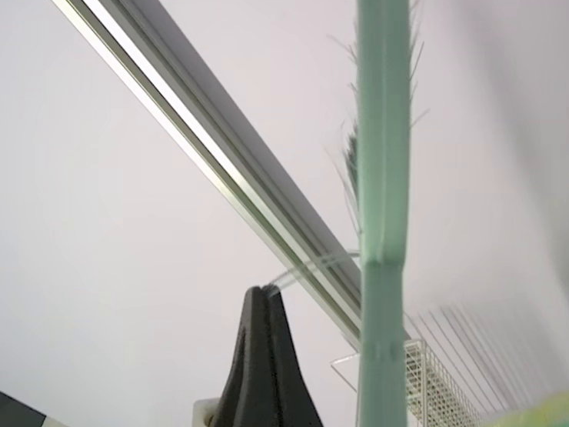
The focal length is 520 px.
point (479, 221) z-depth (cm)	48
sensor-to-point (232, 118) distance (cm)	45
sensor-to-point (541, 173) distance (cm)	42
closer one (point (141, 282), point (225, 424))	point (225, 424)
